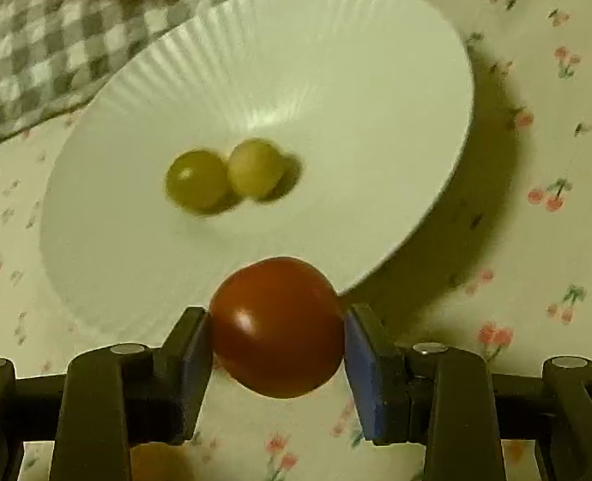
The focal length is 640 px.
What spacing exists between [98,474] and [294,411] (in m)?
0.17

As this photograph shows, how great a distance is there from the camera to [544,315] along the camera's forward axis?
215 mm

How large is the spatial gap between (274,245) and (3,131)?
0.842ft

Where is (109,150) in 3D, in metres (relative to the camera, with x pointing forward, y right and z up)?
(0.324, -0.098, 0.046)

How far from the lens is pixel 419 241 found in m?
0.26

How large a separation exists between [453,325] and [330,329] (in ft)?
0.33

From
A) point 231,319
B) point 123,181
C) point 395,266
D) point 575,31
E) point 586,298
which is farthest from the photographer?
point 123,181

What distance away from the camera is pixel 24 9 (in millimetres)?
417

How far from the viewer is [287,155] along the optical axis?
1.008ft

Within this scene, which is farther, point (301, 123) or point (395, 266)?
point (301, 123)

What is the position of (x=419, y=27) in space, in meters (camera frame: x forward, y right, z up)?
(0.271, 0.056, 0.094)

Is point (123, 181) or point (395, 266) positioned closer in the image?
point (395, 266)

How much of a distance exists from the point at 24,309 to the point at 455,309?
0.22m

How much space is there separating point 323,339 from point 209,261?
0.15 metres

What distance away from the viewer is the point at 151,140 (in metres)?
0.33

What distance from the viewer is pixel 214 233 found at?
0.29 meters

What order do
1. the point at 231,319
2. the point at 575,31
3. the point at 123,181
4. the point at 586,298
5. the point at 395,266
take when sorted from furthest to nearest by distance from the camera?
the point at 123,181 > the point at 575,31 > the point at 395,266 > the point at 586,298 > the point at 231,319

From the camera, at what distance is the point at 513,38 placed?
0.29m

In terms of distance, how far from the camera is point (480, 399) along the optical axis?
0.08 metres

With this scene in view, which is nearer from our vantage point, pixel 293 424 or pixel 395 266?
pixel 293 424

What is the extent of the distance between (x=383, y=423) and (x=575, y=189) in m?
0.17

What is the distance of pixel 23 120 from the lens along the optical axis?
0.41m

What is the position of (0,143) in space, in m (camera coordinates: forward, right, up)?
(0.428, -0.215, 0.067)
